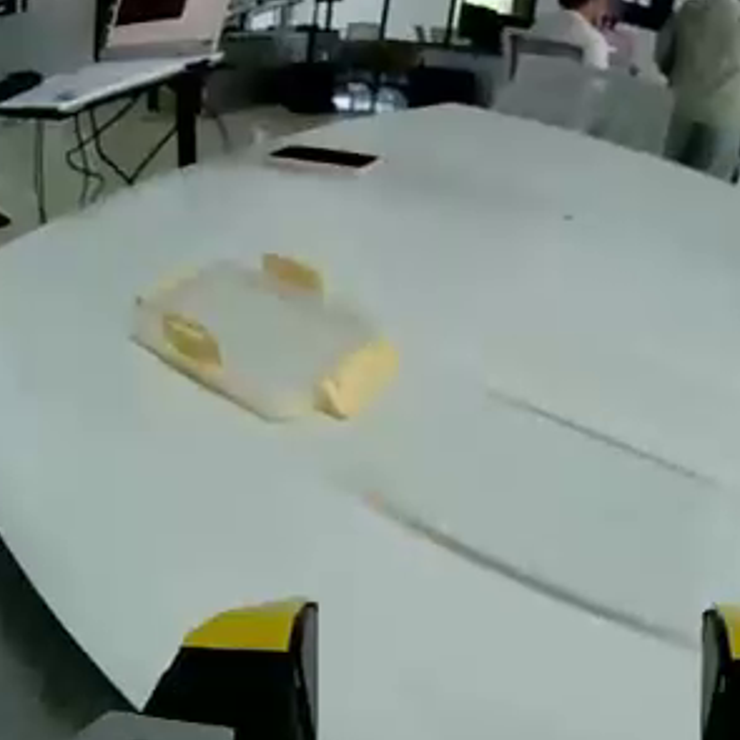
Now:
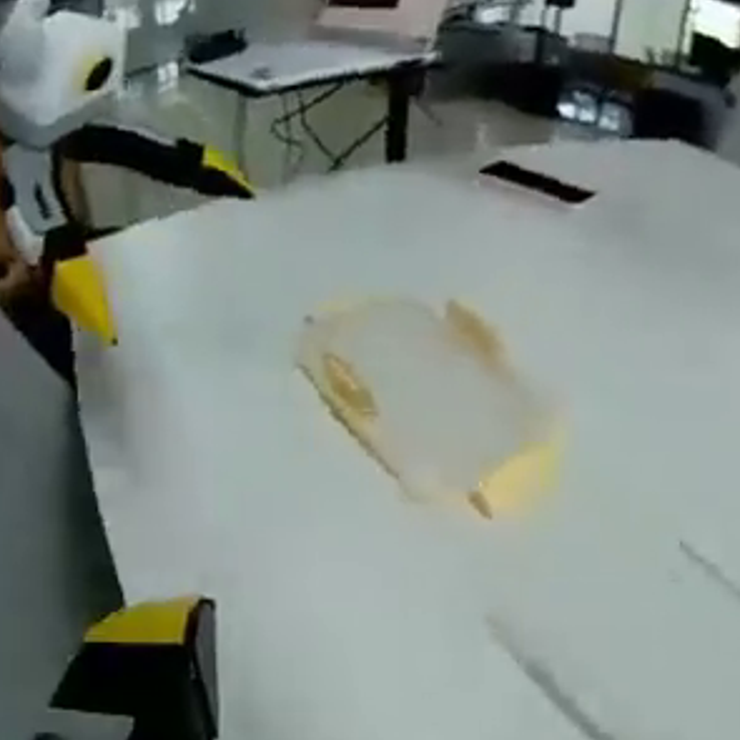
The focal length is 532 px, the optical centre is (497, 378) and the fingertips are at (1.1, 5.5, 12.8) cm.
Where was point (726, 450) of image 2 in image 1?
[545, 330]
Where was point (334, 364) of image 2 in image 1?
[176, 325]
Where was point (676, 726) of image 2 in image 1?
[570, 550]
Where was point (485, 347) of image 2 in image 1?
[307, 286]
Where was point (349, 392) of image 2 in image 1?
[195, 345]
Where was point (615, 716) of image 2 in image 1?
[507, 548]
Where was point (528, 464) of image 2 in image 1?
[366, 368]
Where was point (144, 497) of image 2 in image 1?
[3, 465]
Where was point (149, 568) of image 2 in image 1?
[23, 519]
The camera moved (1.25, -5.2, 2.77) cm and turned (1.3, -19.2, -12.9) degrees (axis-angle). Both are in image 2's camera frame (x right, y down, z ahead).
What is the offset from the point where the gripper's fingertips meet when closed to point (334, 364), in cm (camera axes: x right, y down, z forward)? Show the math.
Same point in image 1: (176, 325)
Lens distortion: too large to triangulate
Estimated depth: about 30.2 cm
Right of the camera: about -9.6 cm
Down from the camera: about -0.8 cm
Offset = (right, down, depth) - fingertips = (-9.6, -0.8, 30.2) - (1.1, 5.5, 12.8) = (-10.7, -6.3, 17.4) cm
Between the fingers? no
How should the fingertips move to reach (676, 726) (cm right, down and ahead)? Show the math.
Same point in image 1: (570, 550)
Lens distortion: too large to triangulate
Estimated depth: about 18.6 cm
Right of the camera: about 7.8 cm
Down from the camera: about 15.2 cm
Offset = (right, down, depth) - fingertips = (7.8, 15.2, 18.6) - (1.1, 5.5, 12.8) = (6.7, 9.7, 5.8) cm
Between the fingers? no
